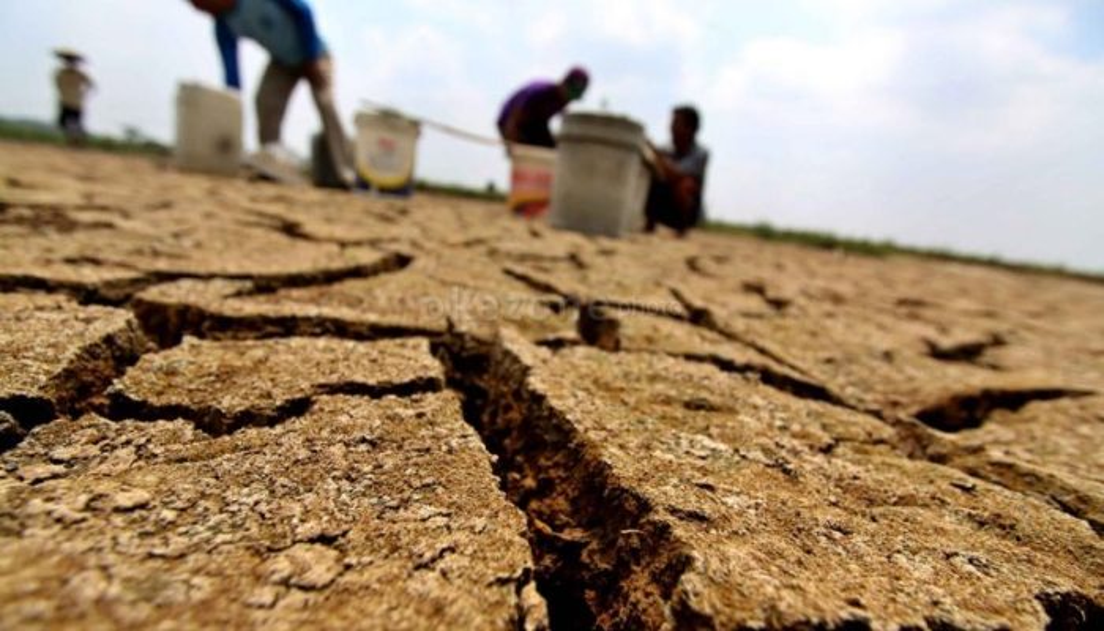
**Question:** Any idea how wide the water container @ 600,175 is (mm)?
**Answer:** 300

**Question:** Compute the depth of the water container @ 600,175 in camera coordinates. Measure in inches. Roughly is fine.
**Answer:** 87

